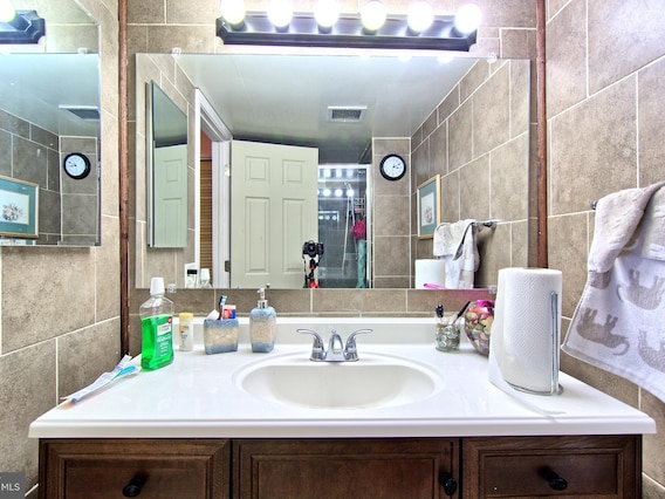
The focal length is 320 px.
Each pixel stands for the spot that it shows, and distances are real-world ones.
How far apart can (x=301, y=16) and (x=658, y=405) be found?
135 centimetres

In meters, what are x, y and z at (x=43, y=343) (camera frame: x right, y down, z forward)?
(-0.69, 0.23, 0.72)

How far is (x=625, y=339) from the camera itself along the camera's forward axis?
696 mm

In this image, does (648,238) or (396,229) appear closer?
(648,238)

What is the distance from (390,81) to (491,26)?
39 cm

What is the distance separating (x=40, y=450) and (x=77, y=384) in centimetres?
30

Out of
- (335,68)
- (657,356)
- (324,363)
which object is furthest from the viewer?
(335,68)

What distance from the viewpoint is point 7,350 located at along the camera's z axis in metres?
0.63

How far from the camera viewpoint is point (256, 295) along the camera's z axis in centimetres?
110

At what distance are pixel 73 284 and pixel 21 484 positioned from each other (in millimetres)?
443

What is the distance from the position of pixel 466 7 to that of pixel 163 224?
4.04 feet

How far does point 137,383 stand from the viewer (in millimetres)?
735

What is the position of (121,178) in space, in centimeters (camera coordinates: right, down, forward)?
(-71, -24, 103)

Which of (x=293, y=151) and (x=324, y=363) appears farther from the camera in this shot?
(x=293, y=151)

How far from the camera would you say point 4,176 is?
624mm

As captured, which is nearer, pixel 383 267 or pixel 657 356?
pixel 657 356

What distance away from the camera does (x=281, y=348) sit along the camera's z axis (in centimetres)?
102

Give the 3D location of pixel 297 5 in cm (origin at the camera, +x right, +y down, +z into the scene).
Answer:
(-12, -83, 107)

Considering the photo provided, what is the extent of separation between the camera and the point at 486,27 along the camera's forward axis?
1128 mm

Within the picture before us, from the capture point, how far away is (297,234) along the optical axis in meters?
1.12

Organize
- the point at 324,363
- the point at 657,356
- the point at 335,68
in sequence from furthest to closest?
1. the point at 335,68
2. the point at 324,363
3. the point at 657,356

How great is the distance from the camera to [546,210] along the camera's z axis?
3.56 ft

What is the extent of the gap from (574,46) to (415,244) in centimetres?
73
